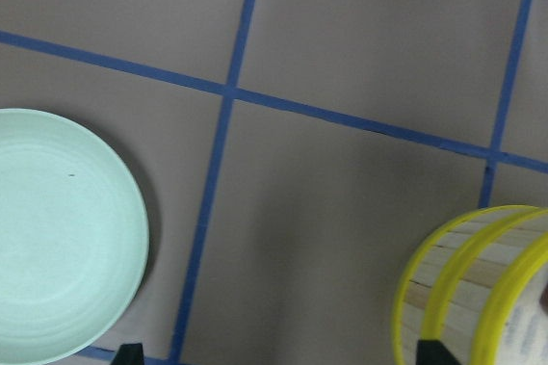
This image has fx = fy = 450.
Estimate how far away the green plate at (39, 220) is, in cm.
36.6
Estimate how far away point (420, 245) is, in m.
0.410
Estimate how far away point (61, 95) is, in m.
0.390
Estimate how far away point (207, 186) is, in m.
0.396
